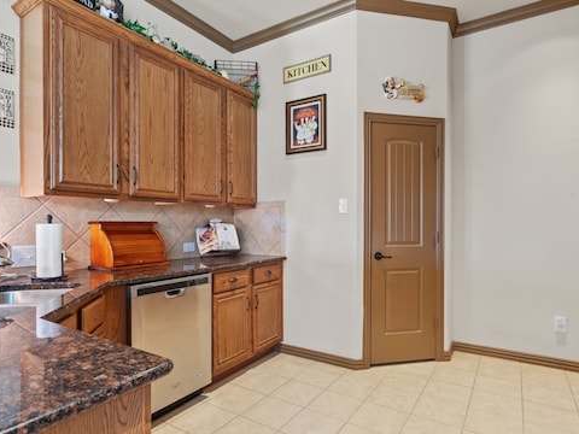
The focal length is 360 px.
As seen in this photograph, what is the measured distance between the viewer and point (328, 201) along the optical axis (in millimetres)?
3046

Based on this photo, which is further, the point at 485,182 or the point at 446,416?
the point at 485,182

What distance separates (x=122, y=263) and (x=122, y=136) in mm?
823

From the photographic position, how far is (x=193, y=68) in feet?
9.11

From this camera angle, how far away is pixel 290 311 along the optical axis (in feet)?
10.7

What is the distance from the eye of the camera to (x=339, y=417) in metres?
2.20

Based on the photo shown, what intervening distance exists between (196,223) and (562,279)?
3.10m

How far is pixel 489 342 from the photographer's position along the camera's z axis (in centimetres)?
313

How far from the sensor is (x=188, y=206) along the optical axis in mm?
3212

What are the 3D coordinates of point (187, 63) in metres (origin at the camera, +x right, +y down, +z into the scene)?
(-0.77, -1.16, 2.72)

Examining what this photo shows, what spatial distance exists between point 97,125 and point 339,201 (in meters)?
1.82

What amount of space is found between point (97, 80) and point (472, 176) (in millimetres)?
3014

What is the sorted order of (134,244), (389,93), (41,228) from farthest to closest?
(389,93), (134,244), (41,228)

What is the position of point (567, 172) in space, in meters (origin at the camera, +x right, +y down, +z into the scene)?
(2.22, -0.35, 2.86)

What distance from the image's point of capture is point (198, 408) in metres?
2.32

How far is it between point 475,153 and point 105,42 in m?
3.00

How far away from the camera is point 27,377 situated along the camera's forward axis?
28.3 inches

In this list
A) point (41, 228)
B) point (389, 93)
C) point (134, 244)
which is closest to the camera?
point (41, 228)

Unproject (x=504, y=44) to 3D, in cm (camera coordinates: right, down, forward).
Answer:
(184, -148, 307)

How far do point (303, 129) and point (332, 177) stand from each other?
52 cm

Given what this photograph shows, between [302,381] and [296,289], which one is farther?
[296,289]

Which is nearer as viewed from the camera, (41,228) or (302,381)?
(41,228)

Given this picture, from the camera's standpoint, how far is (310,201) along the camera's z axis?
3144 mm
